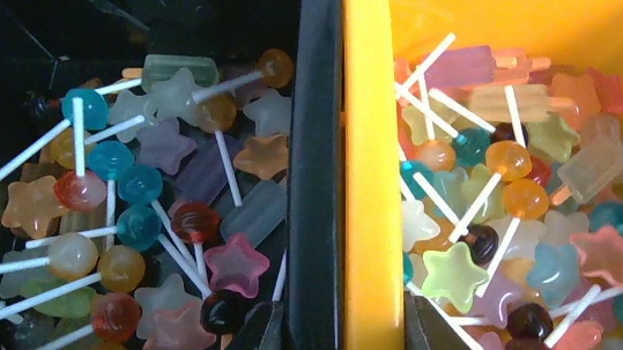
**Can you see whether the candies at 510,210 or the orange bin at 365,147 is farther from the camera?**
The candies is farther.

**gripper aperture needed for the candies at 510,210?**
Maybe 14 millimetres.

